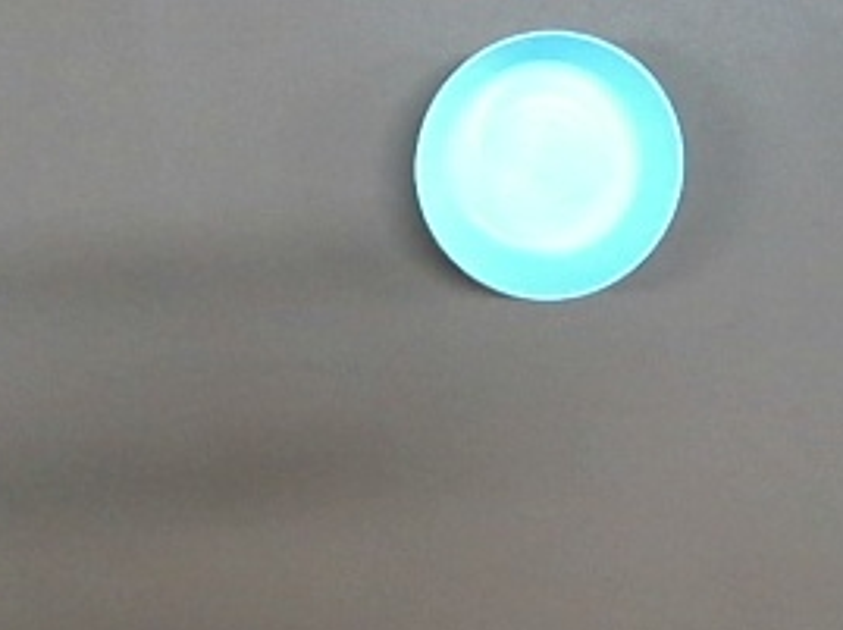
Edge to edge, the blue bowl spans 4.9 in.
